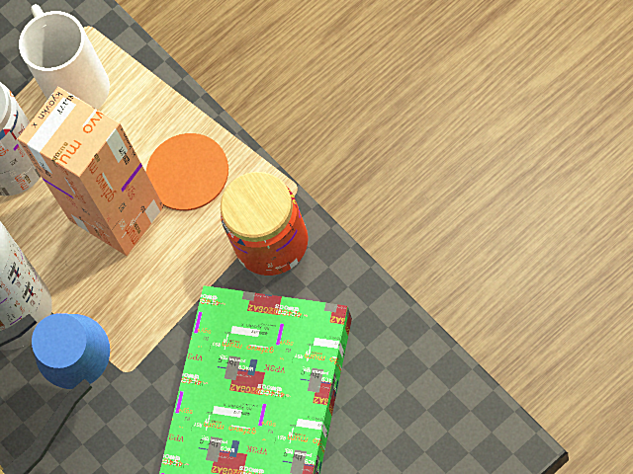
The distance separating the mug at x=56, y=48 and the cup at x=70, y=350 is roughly 40 centimeters.
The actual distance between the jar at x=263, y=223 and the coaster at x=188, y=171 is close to 17 centimeters.
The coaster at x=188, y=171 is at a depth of 216 centimeters.
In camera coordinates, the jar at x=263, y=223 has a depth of 202 centimeters.
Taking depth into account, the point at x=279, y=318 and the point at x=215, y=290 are 7 centimeters apart.
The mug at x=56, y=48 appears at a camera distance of 220 centimeters.
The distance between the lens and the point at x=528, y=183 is 313 centimeters.
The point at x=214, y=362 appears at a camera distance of 204 centimeters.
